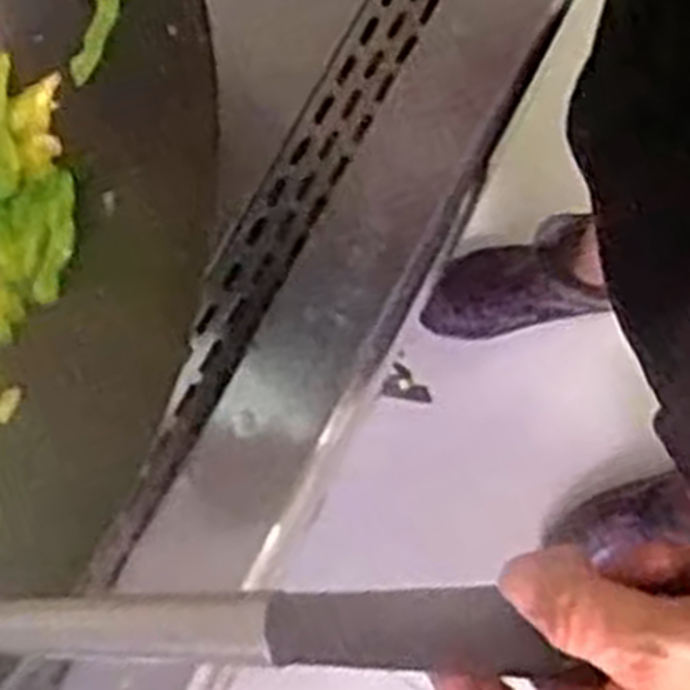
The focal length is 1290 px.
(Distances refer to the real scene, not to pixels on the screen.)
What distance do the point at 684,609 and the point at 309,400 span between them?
393 mm

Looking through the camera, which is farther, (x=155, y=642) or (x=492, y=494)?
(x=492, y=494)

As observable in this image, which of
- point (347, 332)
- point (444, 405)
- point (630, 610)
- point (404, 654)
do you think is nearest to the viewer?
point (630, 610)

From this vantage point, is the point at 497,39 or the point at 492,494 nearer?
the point at 497,39

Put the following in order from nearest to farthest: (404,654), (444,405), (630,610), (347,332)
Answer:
(630,610)
(404,654)
(347,332)
(444,405)

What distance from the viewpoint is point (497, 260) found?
1.485m

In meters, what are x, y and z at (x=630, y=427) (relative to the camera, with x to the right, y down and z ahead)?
(0.327, 0.094, 1.478)

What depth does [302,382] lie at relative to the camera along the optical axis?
736 mm

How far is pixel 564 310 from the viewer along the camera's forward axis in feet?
4.799

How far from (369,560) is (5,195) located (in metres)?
0.917

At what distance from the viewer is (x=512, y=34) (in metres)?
0.768

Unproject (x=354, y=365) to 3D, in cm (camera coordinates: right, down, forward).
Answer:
(0.5, 1.1, 73.8)

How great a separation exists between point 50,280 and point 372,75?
0.930 feet

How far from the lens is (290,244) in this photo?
2.598 ft

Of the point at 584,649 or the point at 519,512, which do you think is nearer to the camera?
the point at 584,649

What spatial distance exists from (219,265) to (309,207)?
0.218ft

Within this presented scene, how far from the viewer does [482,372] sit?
1.478 m

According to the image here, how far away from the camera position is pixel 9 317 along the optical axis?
2.113 ft

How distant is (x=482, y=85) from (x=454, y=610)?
42.0cm

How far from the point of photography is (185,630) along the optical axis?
45.9cm

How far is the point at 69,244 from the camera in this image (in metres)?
0.623

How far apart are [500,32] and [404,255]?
6.04 inches

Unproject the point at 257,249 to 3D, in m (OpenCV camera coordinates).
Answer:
(-0.054, -0.059, 0.790)
